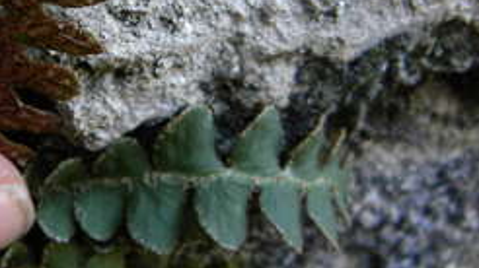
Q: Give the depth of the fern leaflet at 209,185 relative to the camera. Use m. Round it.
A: 0.13 m.
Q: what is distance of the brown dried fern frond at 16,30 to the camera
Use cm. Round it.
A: 12 cm.
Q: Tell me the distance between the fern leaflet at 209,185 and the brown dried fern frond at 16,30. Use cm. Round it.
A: 3 cm.
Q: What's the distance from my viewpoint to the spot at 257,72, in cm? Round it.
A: 13 cm.
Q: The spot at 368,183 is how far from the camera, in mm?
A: 149 mm.
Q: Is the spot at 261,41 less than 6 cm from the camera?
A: No.
